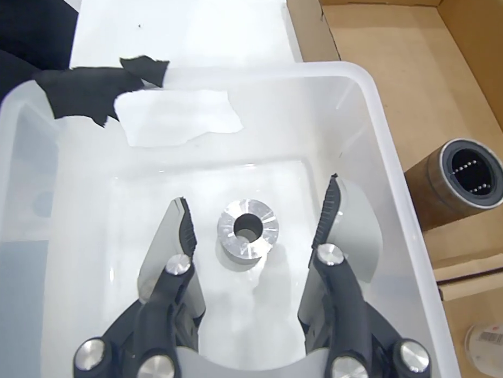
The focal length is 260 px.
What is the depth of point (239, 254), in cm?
15.4
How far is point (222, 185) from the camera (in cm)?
22.1
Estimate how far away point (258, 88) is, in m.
0.149
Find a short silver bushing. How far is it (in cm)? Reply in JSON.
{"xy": [247, 225], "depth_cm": 17.2}
